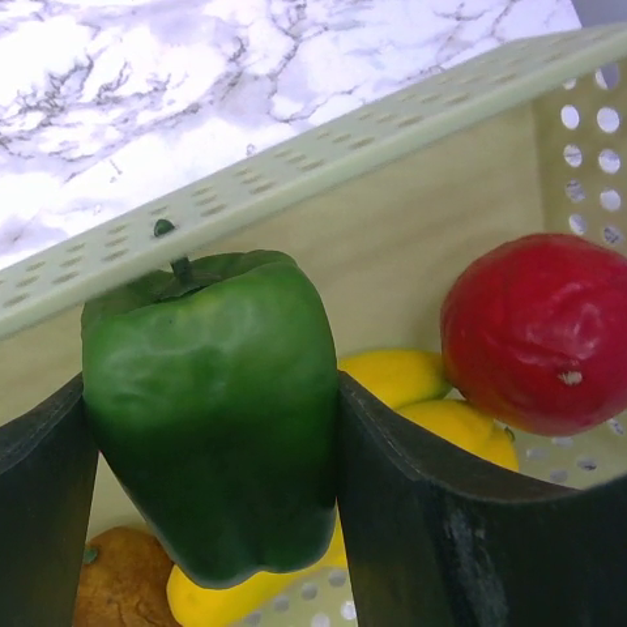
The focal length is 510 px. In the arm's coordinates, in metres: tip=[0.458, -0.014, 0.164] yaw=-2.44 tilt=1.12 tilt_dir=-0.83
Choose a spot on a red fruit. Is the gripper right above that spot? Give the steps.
Red fruit: pixel (547, 319)
Where the gripper would land: (218, 384)
Gap right in the image: about 0.109 m
Gap up in the image: about 0.022 m
Image right, in the arm's axes = (cos(yaw), sin(yaw)) = (cos(-2.44), sin(-2.44)) = (-0.764, -0.645)
Image up, in the arm's axes = (-sin(yaw), cos(yaw)) = (0.645, -0.764)
Move = gap right * image right + gap up * image up = 0.109 * (-0.764, -0.645) + 0.022 * (0.645, -0.764) = (-0.069, -0.087) m
Target = tip + move = (0.458, -0.014) + (-0.069, -0.087) = (0.389, -0.101) m
Distance to move = sqrt((-0.069)^2 + (-0.087)^2) = 0.111 m
Lined up (within 0.02 m)? 0.111 >= 0.02, so no
